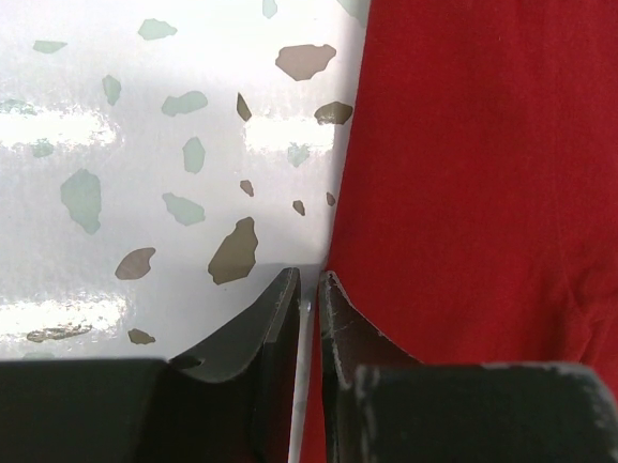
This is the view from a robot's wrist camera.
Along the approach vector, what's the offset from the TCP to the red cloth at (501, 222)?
around 26 mm
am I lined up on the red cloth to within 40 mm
nope
